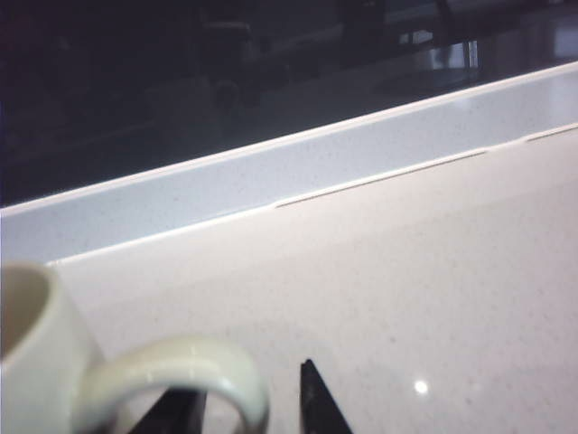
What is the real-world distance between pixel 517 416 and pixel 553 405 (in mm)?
13

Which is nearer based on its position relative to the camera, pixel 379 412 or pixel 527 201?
pixel 379 412

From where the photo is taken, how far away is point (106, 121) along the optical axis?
0.340 metres

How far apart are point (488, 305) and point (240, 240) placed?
0.182m

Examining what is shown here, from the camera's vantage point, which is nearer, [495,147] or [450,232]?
[450,232]

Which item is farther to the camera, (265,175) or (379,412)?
(265,175)

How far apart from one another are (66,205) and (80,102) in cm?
8.4

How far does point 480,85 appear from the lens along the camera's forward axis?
0.372 metres

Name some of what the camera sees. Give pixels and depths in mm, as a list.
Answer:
- handle (180, 375): 83 mm

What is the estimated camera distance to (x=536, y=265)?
0.699 feet

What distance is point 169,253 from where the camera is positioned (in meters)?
0.325

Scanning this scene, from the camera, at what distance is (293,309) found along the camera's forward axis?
8.87 inches

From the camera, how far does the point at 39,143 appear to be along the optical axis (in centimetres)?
33.8

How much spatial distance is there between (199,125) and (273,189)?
84mm

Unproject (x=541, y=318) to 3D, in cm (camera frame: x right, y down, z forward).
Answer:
(10.8, 4.5, 18.0)

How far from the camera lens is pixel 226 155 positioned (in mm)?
346

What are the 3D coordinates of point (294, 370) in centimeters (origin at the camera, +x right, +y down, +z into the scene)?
(0.0, 6.9, 18.4)

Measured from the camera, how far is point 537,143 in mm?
365
